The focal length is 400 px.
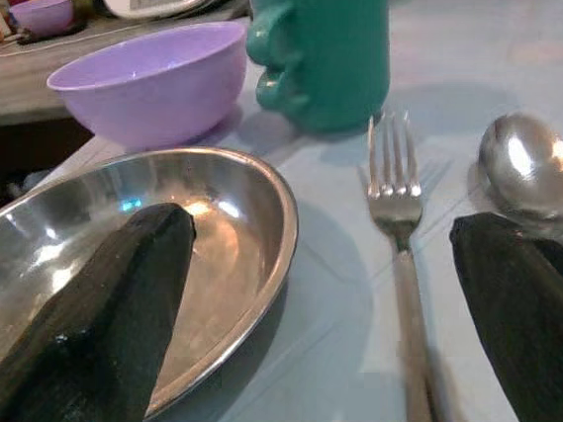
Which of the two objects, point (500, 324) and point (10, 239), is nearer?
point (500, 324)

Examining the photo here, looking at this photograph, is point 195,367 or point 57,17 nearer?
point 195,367

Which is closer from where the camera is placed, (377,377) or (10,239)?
(377,377)

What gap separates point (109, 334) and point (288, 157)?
192 mm

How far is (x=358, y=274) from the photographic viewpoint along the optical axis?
158mm

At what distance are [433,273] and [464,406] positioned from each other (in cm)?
5.1

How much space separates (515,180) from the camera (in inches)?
6.38

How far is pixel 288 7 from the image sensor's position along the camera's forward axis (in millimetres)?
197

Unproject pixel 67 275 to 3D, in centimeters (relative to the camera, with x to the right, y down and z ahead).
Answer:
(-10.1, 3.0, 19.0)

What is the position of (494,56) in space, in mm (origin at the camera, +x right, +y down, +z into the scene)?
(170, -123, 318)

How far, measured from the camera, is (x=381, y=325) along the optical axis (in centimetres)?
13.8

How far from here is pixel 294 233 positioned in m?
0.142

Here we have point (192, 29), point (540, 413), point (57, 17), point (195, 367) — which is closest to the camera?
point (540, 413)

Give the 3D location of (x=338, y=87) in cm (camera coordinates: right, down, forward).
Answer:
(3.2, -7.0, 22.6)

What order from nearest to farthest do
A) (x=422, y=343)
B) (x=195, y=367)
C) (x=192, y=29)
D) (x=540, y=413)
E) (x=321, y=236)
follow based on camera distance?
(x=540, y=413)
(x=195, y=367)
(x=422, y=343)
(x=321, y=236)
(x=192, y=29)

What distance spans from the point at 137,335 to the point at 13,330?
13.5cm

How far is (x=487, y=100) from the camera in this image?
260 millimetres

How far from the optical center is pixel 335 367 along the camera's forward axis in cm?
12.9

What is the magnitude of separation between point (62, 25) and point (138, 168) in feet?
3.087

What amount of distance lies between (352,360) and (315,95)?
0.148 metres

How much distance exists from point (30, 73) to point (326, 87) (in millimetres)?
594

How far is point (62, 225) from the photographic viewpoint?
20.7 cm

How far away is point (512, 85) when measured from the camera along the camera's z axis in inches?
10.65
